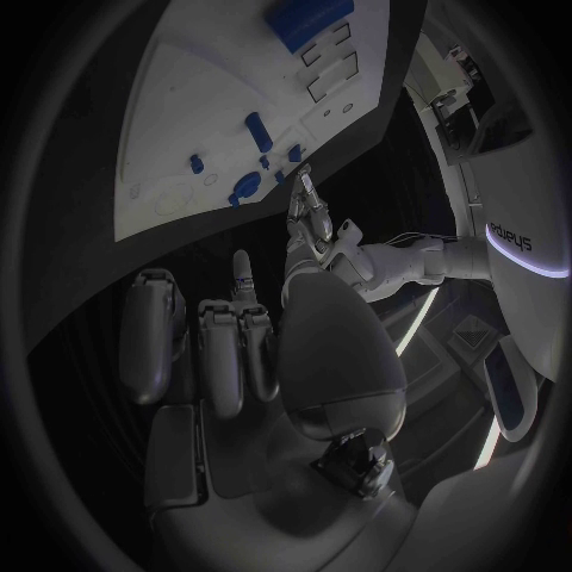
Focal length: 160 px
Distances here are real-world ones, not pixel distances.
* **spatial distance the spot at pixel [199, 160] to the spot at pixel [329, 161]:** 50.5cm
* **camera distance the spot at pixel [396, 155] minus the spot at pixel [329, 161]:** 56.1cm
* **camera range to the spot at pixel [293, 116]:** 19.0cm
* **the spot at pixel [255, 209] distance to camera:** 51.5cm
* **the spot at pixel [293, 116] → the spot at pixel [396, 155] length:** 153.7cm
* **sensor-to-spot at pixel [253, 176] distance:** 28.3cm
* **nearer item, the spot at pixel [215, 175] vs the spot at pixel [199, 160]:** the spot at pixel [199, 160]
